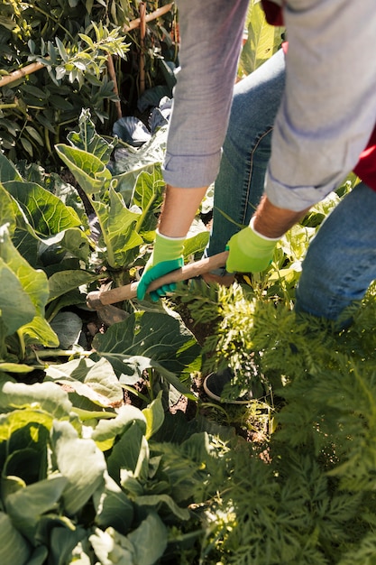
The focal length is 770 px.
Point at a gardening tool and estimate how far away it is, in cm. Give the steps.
Pixel: (132, 289)
Edge pixels: (90, 309), (227, 254)
Apparent size = sqrt((227 - 90)**2 + (309 - 254)**2) = 148 px
Actual size ~ 38.9 cm
Distance = focal length * actual size / apparent size = 770 * 38.9 / 148 = 202.4 cm
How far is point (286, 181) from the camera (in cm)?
152.6
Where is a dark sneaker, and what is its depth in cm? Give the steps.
Pixel: (219, 386)
Edge pixels: (205, 378), (249, 402)
Apparent size = sqrt((249 - 205)**2 + (402 - 378)**2) = 50 px
Actual size ~ 13.8 cm
Distance = focal length * actual size / apparent size = 770 * 13.8 / 50 = 212.5 cm
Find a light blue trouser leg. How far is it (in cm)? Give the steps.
Pixel: (245, 151)
Edge pixels: (218, 273), (279, 50)
Apparent size = sqrt((279 - 218)**2 + (273 - 50)**2) = 231 px
Actual size ~ 60.8 cm
Distance = focal length * actual size / apparent size = 770 * 60.8 / 231 = 202.7 cm
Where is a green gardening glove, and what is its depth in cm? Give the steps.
Pixel: (161, 265)
Edge pixels: (141, 300), (174, 237)
Apparent size = sqrt((174 - 141)**2 + (300 - 237)**2) = 71 px
Actual size ~ 17.7 cm
Distance = focal length * actual size / apparent size = 770 * 17.7 / 71 = 192.0 cm
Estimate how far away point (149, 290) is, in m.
2.00
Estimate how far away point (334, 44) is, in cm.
135.2
